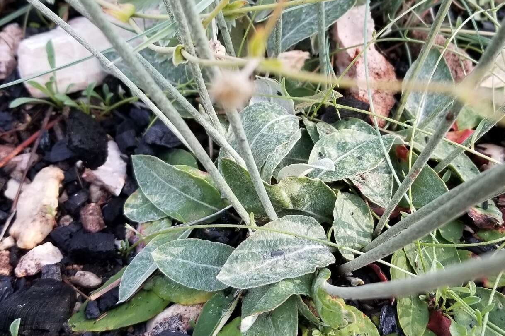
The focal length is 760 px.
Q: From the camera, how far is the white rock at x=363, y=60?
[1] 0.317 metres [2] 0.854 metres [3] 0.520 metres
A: [3] 0.520 metres
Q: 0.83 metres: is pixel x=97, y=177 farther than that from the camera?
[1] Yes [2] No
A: [2] No
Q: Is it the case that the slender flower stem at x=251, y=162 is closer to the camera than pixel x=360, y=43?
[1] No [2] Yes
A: [2] Yes
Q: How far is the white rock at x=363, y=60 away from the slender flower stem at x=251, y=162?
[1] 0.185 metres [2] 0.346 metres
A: [1] 0.185 metres
